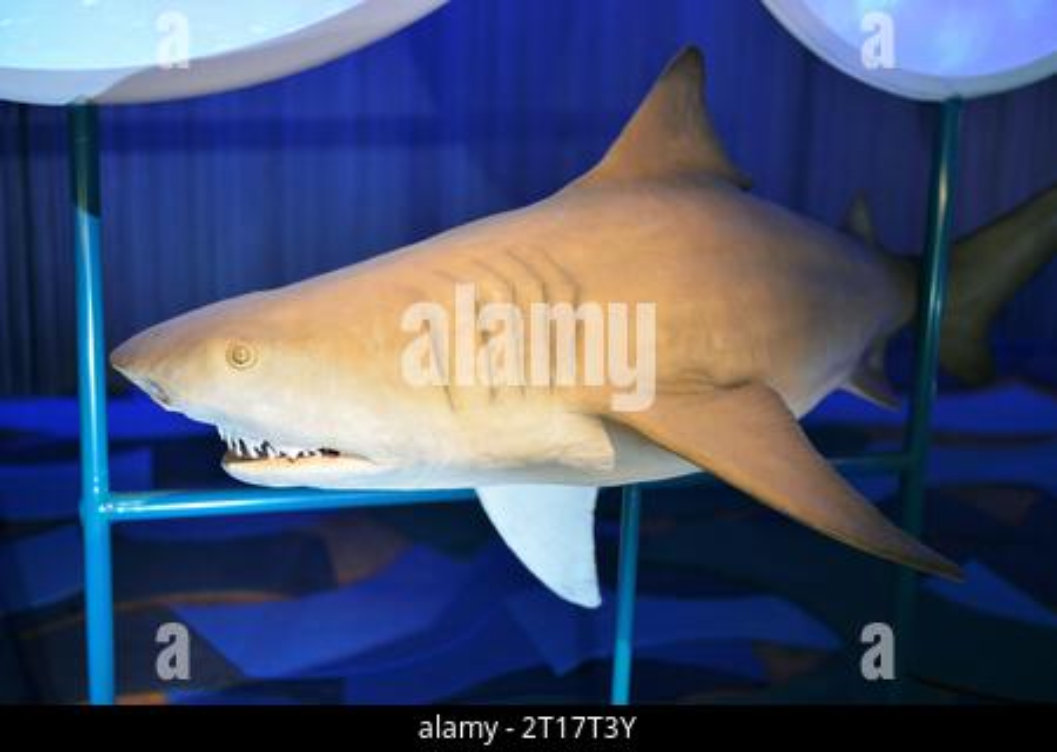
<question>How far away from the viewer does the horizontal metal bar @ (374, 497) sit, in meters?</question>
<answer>2.682 meters.</answer>
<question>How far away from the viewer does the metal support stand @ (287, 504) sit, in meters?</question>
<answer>2.637 meters.</answer>
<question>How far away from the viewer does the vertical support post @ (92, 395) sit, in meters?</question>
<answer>2.546 meters.</answer>
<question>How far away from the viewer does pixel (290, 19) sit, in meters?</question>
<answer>2.119 meters.</answer>
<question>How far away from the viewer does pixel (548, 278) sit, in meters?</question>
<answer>2.200 meters.</answer>
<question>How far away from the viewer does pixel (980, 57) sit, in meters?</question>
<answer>2.537 meters.</answer>
